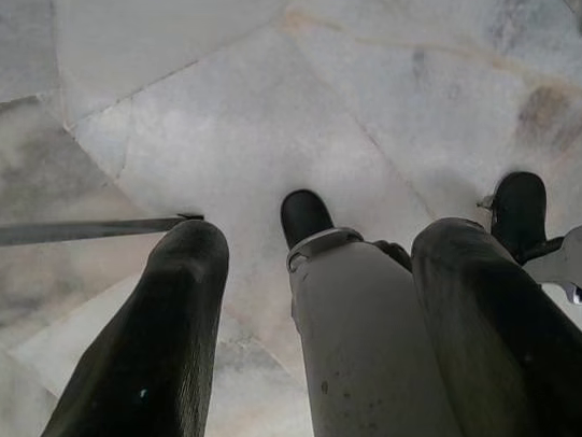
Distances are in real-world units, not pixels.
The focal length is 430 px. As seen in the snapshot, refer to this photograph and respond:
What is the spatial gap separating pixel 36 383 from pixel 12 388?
0.04 meters

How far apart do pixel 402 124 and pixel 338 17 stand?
16.7cm

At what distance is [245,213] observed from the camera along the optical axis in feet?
2.01

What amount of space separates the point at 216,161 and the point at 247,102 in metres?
0.09

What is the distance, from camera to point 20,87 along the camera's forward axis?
0.59 meters

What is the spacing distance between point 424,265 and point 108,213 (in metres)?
0.59

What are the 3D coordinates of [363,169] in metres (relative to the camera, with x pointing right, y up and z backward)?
(0.101, 0.069, -0.609)

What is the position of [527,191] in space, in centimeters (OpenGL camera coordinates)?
(33.4, 3.9, -61.2)

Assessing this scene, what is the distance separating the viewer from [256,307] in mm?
629

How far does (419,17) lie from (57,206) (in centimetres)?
56.4

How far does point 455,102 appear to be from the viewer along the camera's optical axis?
0.60 m

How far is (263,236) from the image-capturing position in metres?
0.62

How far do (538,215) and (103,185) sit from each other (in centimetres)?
60.7

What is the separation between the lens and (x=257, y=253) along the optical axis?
2.035 ft

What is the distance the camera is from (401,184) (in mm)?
612

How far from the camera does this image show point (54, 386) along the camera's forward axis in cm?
64.6

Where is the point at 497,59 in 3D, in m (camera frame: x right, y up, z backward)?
(0.282, 0.217, -0.591)

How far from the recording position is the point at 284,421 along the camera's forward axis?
656 millimetres
